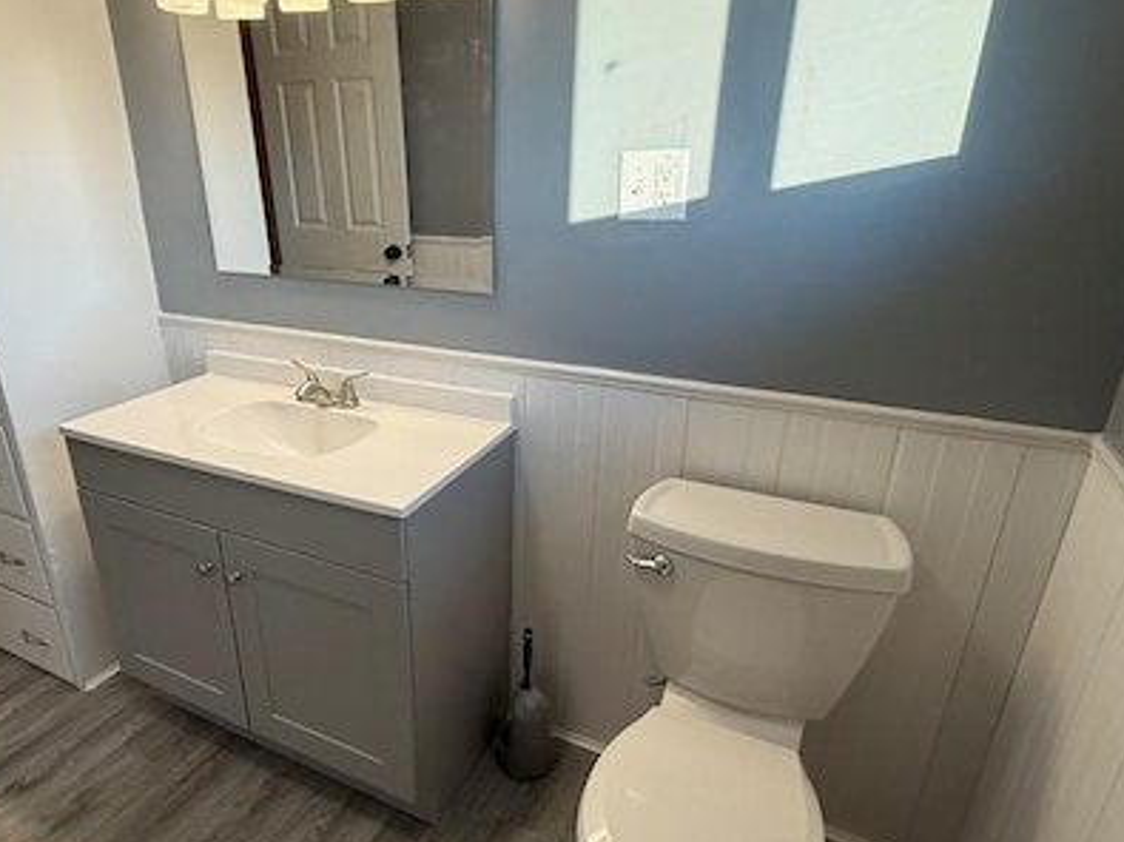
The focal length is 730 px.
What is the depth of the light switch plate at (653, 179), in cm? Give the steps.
Edge pixels: (617, 184), (689, 184)
Actual span ≈ 13.1 cm
Apparent span = 689 - 617 = 72 px
Distance from the camera = focal length * actual span / apparent span = 730 * 13.1 / 72 = 132.8 cm
